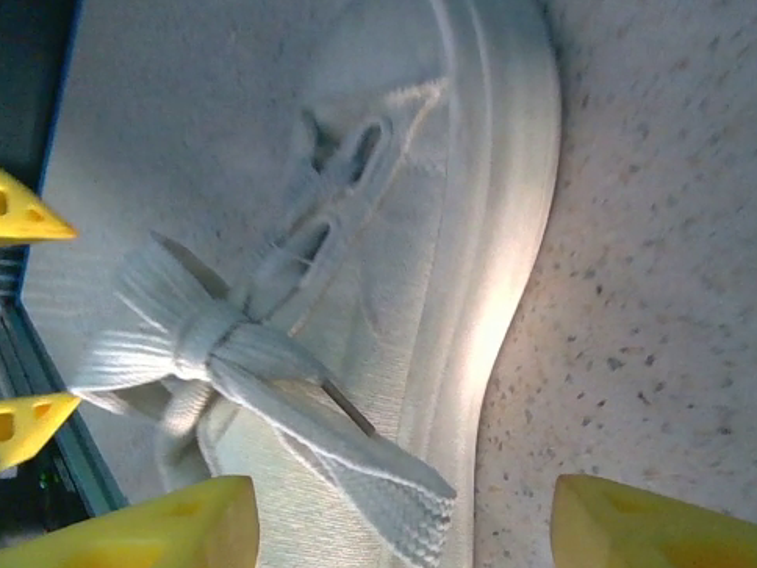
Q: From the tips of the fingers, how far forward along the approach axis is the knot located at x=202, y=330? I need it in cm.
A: 6.9 centimetres.
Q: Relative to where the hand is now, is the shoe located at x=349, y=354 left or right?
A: Left.
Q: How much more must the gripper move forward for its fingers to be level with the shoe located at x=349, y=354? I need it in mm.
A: 70 millimetres.
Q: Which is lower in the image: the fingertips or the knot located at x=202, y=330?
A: The fingertips.
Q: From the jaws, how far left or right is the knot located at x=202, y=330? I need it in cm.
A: Left: 5.2 centimetres.
